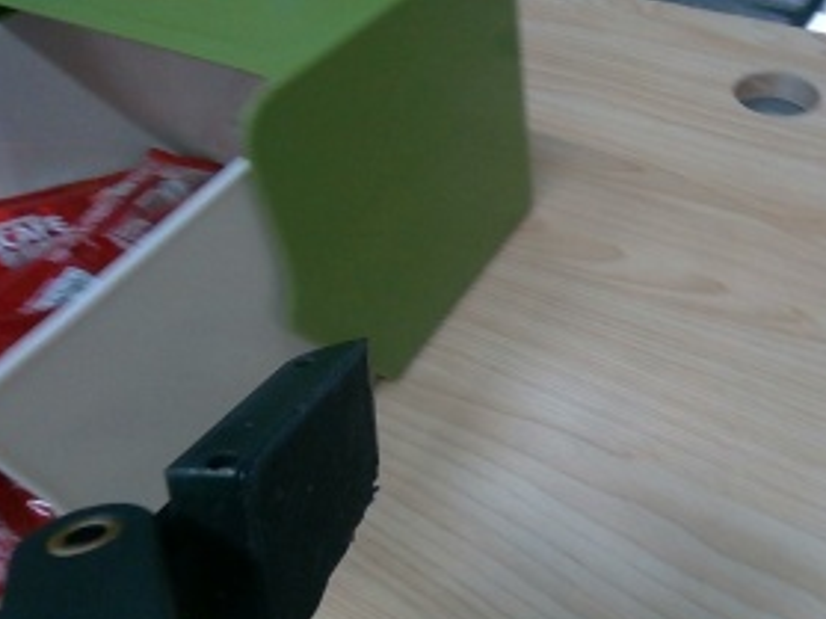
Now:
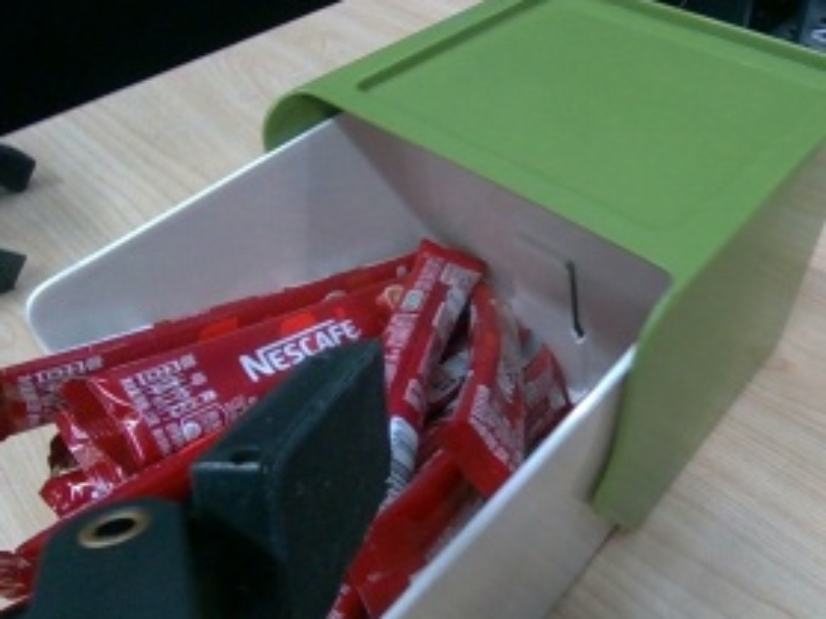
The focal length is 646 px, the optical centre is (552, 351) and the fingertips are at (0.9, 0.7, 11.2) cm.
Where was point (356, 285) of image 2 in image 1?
[73, 190]
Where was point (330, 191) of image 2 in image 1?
[20, 102]
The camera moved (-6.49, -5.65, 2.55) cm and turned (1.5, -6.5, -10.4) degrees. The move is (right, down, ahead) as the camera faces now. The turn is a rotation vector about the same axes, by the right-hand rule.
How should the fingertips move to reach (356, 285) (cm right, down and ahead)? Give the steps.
Match in image 1: (73, 190)
Lens distortion: small
Corrected for the turn = (73, 190) rotated by (-1.5, 6.5, 10.4) degrees = (212, 147)
Shift in x = 212 - 356 = -144 px
Pixels from centre = 212 - 552 = -340 px
Depth = (focal length * move right - pixels from centre * move ahead) / shift = (646 * (-6.49) - (-340) * 2.55) / (-144) = (-4192.54 - (-867)) / (-144) = -3325.54 / (-144) = 23.1 cm
Right of the camera = (x - centre x) * depth / focal length = (356 - 552) * 23.1 / 646 = -7.0 cm
Down from the camera = (y - centre y) * depth / focal length = (285 - 351) * 23.1 / 646 = -2.4 cm
Offset = (right, down, depth) - fingertips = (-7.0, -2.4, 23.1) - (0.9, 0.7, 11.2) = (-7.9, -3.1, 11.9) cm
Between the fingers? no
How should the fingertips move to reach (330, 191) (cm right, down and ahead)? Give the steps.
Match in image 1: (20, 102)
Lens distortion: small
Corrected for the turn = (20, 102) rotated by (-1.5, 6.5, 10.4) degrees = (183, 62)
Shift in x = 183 - 330 = -147 px
Pixels from centre = 183 - 552 = -369 px
Depth = (focal length * move right - pixels from centre * move ahead) / shift = (646 * (-6.49) - (-369) * 2.55) / (-147) = (-4192.54 - (-940.95)) / (-147) = -3251.59 / (-147) = 22.1 cm
Right of the camera = (x - centre x) * depth / focal length = (330 - 552) * 22.1 / 646 = -7.6 cm
Down from the camera = (y - centre y) * depth / focal length = (191 - 351) * 22.1 / 646 = -5.5 cm
Offset = (right, down, depth) - fingertips = (-7.6, -5.5, 22.1) - (0.9, 0.7, 11.2) = (-8.5, -6.2, 10.9) cm
Between the fingers? no
